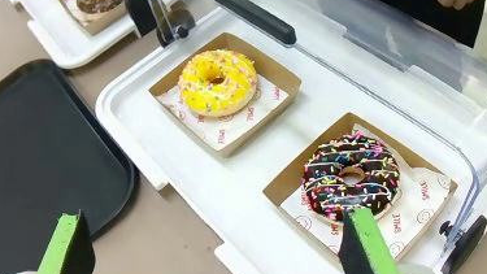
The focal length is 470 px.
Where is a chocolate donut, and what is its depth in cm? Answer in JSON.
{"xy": [356, 155], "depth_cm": 43.9}
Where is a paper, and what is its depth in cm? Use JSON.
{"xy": [217, 131], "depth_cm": 53.2}
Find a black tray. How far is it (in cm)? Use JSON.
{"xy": [27, 157], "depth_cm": 57.7}
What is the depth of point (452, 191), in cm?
41.9
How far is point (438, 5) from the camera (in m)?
0.845
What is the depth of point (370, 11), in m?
0.396
